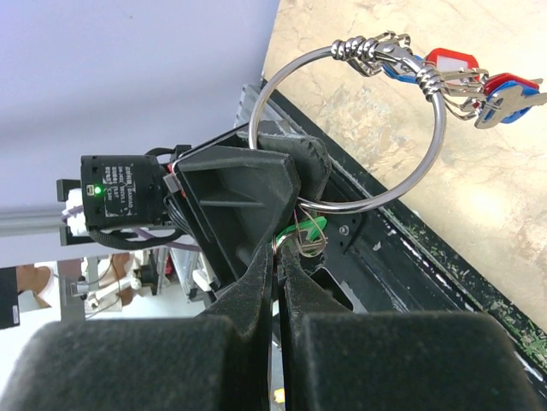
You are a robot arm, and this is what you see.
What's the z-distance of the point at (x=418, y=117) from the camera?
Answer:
35.3 centimetres
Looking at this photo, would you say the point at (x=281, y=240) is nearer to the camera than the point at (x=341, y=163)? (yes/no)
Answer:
yes
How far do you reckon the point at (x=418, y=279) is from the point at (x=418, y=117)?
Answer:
17.3 centimetres
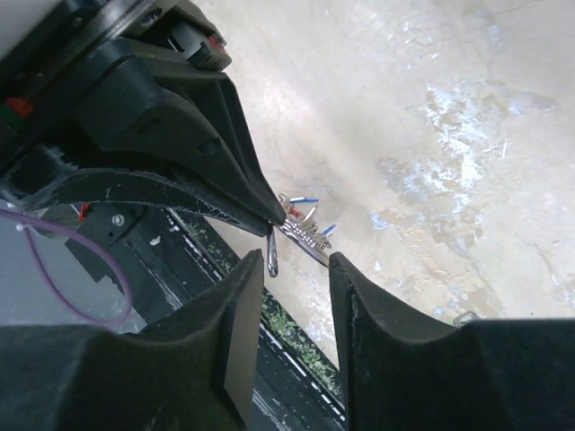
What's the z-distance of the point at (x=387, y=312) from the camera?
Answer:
8.1 centimetres
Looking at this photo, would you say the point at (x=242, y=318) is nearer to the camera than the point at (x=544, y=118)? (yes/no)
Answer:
yes
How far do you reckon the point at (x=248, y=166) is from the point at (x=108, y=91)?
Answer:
9.6 centimetres
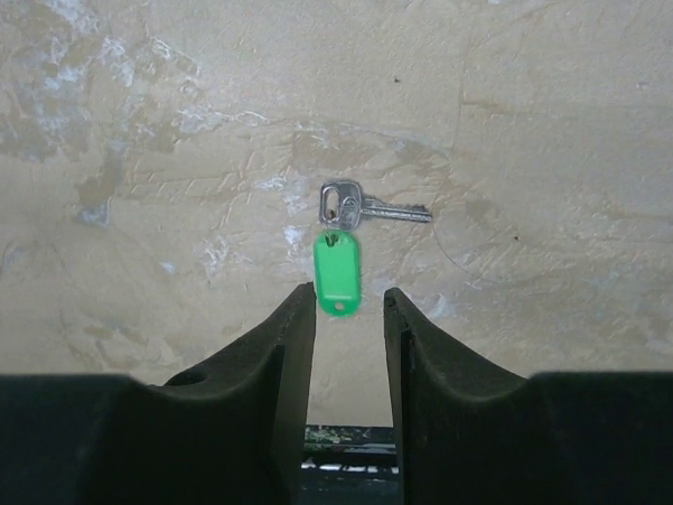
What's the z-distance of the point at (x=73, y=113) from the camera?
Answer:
22.1 centimetres
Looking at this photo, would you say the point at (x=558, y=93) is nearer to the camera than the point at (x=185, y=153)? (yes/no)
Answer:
yes
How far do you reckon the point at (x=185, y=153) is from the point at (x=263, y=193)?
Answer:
4.3 centimetres
